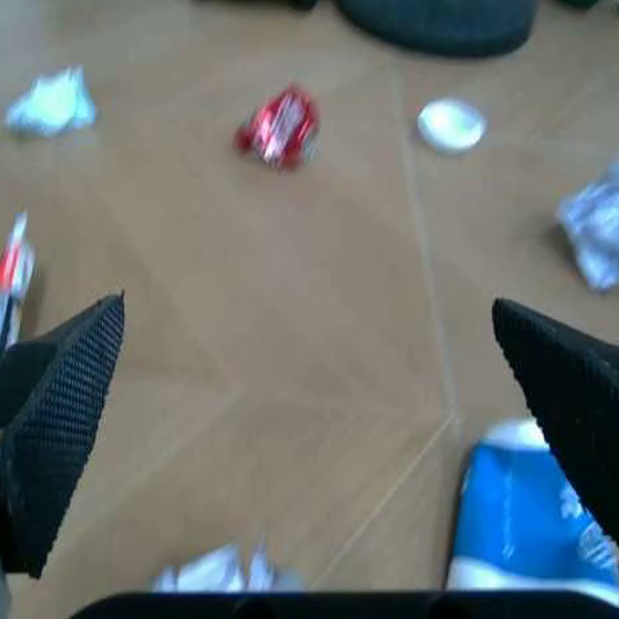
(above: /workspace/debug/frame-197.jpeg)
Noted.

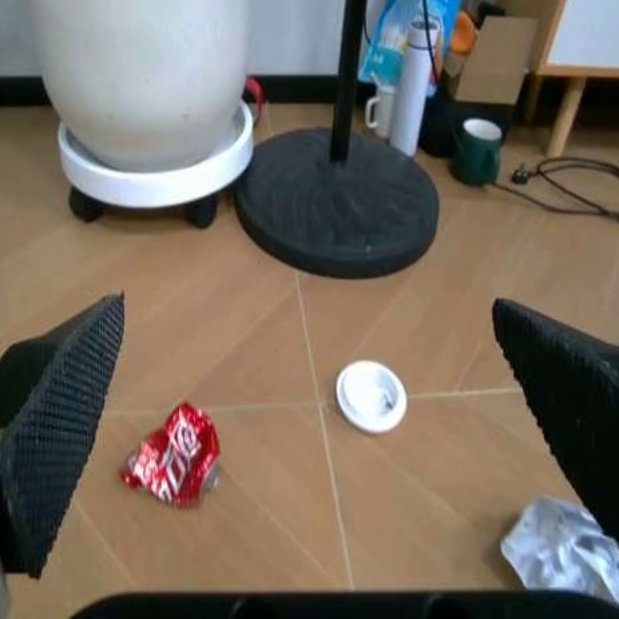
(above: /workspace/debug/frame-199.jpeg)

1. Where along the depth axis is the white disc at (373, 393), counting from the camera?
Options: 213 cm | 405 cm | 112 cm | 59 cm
59 cm
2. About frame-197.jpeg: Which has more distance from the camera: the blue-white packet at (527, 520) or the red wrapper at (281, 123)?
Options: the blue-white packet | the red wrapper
the red wrapper
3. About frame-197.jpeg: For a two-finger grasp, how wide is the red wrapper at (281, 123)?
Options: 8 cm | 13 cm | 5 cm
8 cm
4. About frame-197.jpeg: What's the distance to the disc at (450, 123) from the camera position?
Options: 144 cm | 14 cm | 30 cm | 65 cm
65 cm
